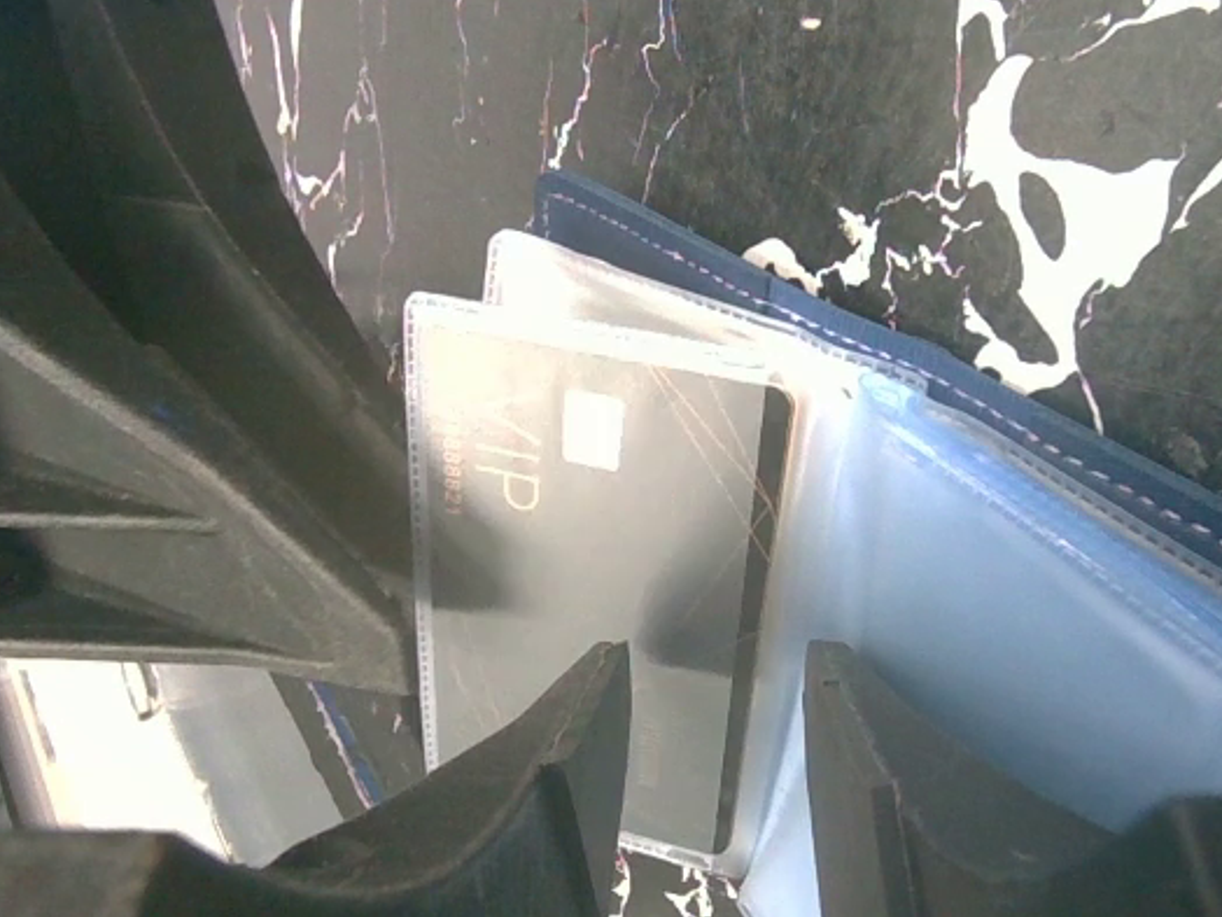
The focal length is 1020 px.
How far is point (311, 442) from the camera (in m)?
0.160
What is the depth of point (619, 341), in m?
0.134
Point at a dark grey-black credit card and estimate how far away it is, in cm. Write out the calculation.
Position in the image: (600, 460)
Opposite edges: (421, 565), (758, 614)
Apparent size = sqrt((758 - 421)**2 + (614 - 565)**2) = 341 px
Actual size ~ 5.0 cm
Distance = focal length * actual size / apparent size = 1020 * 5.0 / 341 = 15.0 cm
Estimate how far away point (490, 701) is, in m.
0.157
